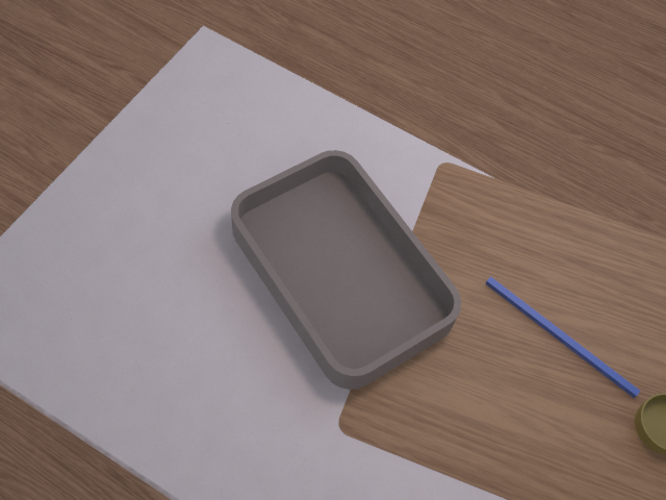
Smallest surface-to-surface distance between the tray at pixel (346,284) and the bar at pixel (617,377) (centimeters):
5.9
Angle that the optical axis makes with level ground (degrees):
61
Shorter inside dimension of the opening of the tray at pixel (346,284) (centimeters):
17.1
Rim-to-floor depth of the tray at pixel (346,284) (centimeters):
3.8
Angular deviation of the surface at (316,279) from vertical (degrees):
90
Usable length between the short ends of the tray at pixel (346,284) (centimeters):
27.4
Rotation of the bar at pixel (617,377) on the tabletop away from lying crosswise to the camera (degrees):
41
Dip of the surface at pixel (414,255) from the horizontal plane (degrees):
88
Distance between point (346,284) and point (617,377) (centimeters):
35.7
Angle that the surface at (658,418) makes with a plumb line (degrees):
90
